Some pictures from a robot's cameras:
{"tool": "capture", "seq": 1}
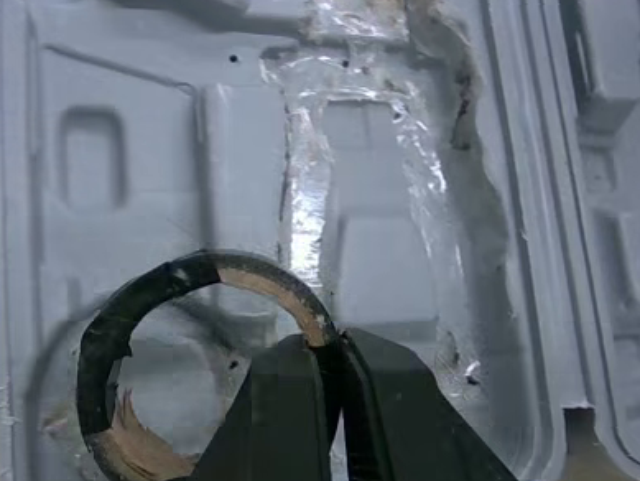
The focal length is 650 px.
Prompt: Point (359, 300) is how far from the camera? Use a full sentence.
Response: The z-distance from the camera to point (359, 300) is 15.2 cm.

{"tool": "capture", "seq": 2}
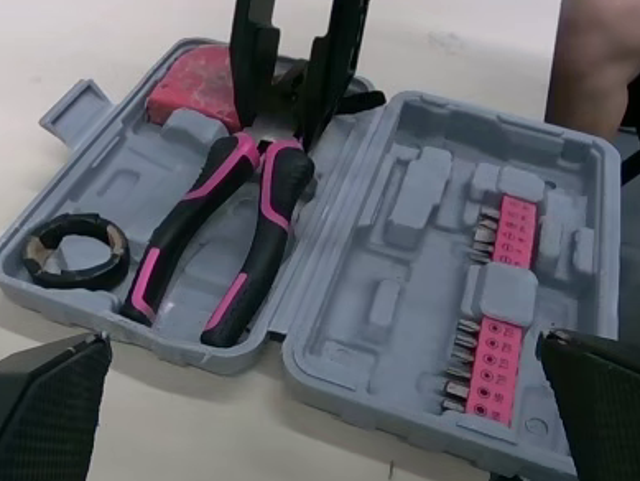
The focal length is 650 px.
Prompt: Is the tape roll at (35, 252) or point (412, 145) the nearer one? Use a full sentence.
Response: Between point (412, 145) and the tape roll at (35, 252), the nearer to the camera turns out to be the tape roll at (35, 252).

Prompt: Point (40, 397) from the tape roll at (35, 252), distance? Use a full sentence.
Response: Taking depth into account, point (40, 397) and the tape roll at (35, 252) are 21.3 cm apart.

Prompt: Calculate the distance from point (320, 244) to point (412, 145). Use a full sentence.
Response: Measured in 3D, the distance from point (320, 244) to point (412, 145) is 9.8 cm.

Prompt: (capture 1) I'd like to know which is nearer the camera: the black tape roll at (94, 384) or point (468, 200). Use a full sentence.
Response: Measured from the camera, the closer of the black tape roll at (94, 384) and point (468, 200) is the black tape roll at (94, 384).

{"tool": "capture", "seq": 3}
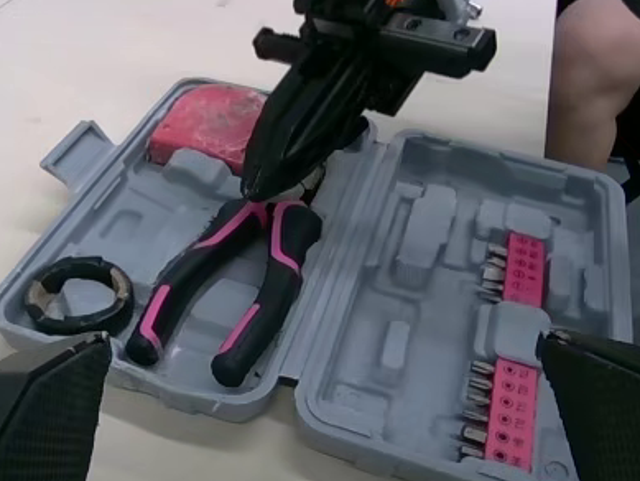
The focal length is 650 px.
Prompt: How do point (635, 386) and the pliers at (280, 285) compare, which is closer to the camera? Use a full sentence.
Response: Looking at point (635, 386) and the pliers at (280, 285), what sits nearer the lens is point (635, 386).

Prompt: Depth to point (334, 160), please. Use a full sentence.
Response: The range from the camera to point (334, 160) is 34.1 cm.

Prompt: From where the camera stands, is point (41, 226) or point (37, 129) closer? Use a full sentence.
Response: In this photo, of point (41, 226) and point (37, 129), the one closer to the camera is point (41, 226).

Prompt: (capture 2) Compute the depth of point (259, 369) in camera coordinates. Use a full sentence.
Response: Along the camera's viewing axis, point (259, 369) is 25.0 cm out.

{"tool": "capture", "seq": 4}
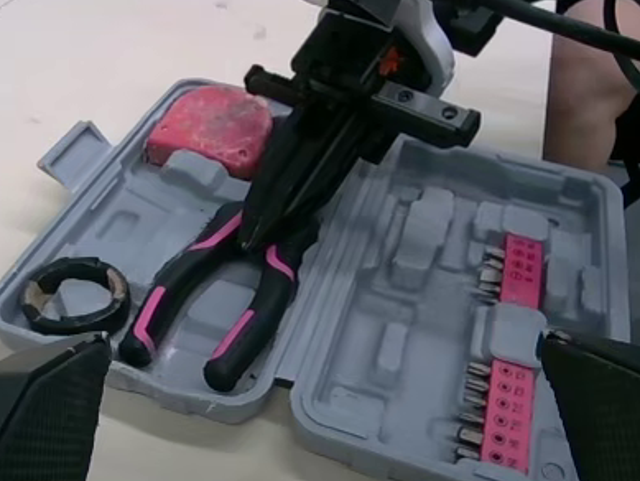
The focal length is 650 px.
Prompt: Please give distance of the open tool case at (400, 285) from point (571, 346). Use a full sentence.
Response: The open tool case at (400, 285) and point (571, 346) sit about 18.8 cm from each other.

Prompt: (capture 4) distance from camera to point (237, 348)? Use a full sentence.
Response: The camera sees point (237, 348) at a depth of 23.3 cm.

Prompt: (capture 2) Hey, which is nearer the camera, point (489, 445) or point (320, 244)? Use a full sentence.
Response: The nearer to the camera, of point (489, 445) and point (320, 244), is point (489, 445).

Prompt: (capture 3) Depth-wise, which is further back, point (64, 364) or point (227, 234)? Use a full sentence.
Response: Of the two, point (64, 364) and point (227, 234), the farther is point (227, 234).

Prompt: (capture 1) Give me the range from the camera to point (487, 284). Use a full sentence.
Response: The estimated depth of point (487, 284) from the camera is 16.2 cm.

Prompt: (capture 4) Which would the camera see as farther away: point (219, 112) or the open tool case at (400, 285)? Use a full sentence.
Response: Out of point (219, 112) and the open tool case at (400, 285), the one further from the camera is point (219, 112).

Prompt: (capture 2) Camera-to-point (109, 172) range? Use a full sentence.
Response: Point (109, 172) is at a depth of 30.9 cm.

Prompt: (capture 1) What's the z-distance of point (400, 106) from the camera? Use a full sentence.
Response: The image puts point (400, 106) at a depth of 16.9 cm.

